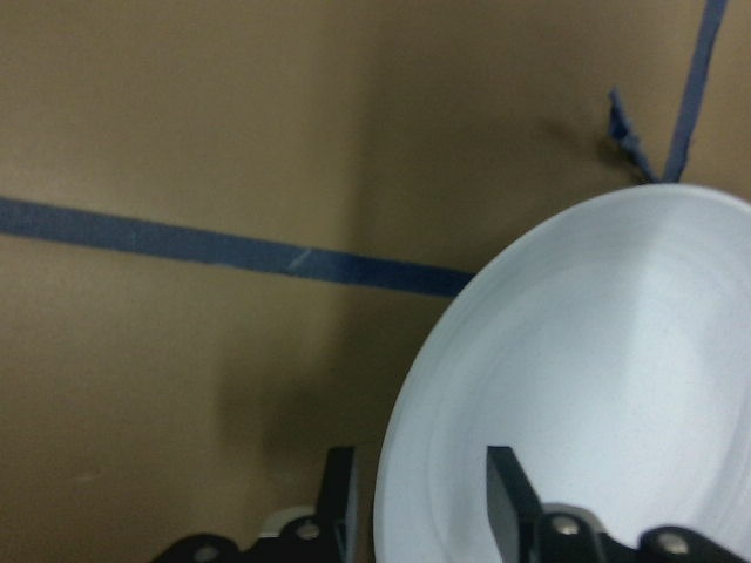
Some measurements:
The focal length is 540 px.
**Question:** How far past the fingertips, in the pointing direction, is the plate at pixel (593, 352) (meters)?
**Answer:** 0.05 meters ahead.

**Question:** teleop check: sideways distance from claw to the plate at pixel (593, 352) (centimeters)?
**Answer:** For the plate at pixel (593, 352): 7 centimeters right.

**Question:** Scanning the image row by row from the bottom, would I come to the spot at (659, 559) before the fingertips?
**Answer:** Yes.

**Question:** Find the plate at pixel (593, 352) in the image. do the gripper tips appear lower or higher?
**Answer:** The gripper tips are lower in the image.

